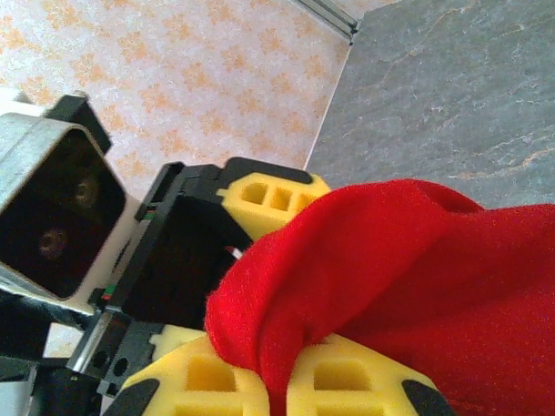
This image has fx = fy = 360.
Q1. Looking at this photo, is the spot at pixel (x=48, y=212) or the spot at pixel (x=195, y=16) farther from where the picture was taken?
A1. spot at pixel (x=195, y=16)

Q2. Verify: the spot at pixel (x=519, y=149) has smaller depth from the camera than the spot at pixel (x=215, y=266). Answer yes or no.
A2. No.

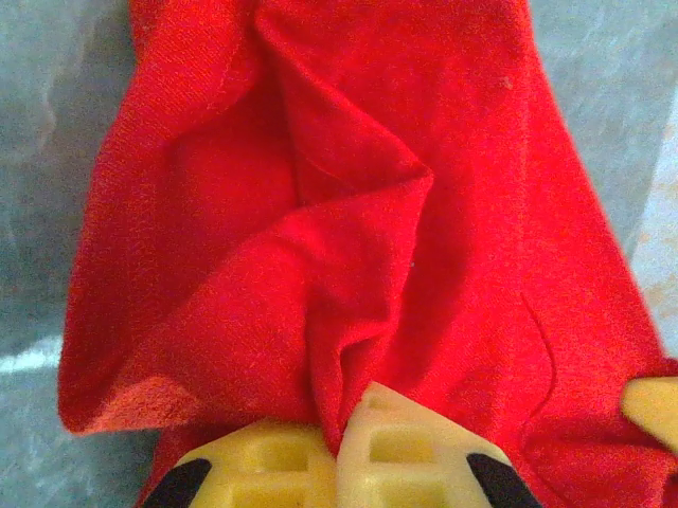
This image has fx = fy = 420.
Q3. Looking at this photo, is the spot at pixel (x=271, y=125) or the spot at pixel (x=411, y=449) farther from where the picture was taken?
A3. spot at pixel (x=271, y=125)

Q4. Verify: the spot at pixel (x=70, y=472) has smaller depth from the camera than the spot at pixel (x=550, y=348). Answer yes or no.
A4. Yes.

